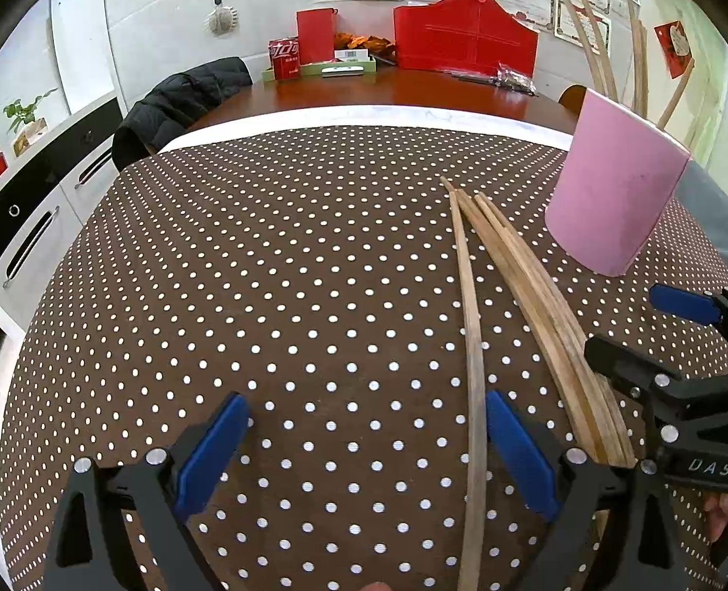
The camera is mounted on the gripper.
- dotted tablecloth position in the image: (265,301)
- the point at (153,304) z distance from camera: 14.3 cm
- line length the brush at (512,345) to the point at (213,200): no brush in this image
